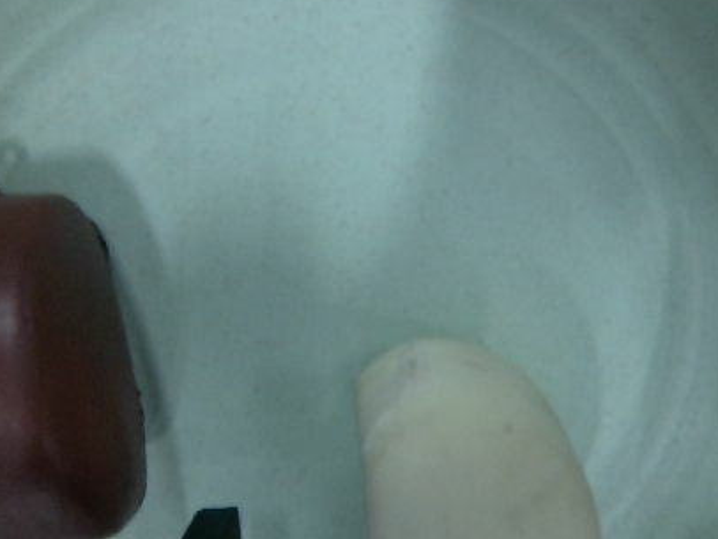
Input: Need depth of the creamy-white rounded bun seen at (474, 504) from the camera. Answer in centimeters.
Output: Approximately 13.8 centimeters
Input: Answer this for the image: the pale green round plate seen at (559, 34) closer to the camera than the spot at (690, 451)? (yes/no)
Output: Yes
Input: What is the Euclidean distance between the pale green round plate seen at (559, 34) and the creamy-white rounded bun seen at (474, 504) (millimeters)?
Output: Approximately 84 millimeters
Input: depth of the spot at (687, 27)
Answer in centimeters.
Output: Approximately 13.4 centimeters
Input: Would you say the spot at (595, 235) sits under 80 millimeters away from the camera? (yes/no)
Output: No
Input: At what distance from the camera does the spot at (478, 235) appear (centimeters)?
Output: Approximately 15.9 centimeters
